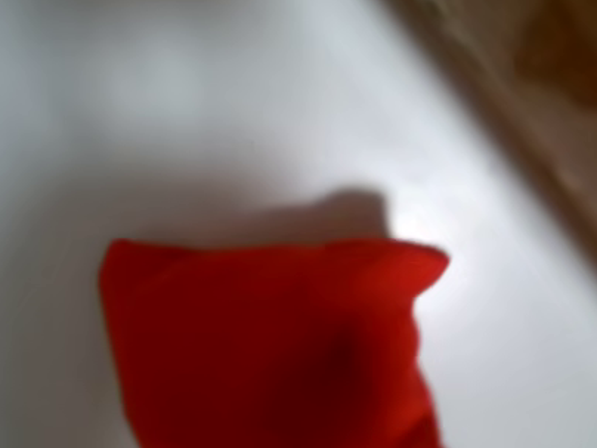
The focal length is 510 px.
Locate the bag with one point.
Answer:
(272, 368)

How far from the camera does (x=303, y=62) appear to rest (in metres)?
0.119

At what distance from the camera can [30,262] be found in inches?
5.19

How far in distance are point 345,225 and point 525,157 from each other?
0.157 ft

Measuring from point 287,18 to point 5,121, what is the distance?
0.226 feet

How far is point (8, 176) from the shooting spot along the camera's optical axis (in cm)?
12.5

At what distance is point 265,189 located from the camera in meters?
0.128

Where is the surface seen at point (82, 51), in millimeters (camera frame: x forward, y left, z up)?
(117, 48, 39)

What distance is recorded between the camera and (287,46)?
0.118 metres

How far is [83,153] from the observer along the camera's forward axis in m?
0.124

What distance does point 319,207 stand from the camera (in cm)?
12.9

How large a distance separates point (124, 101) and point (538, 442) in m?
0.149

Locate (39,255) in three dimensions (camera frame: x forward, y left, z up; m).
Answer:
(0.131, 0.064, -0.008)

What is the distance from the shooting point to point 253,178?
5.00 inches
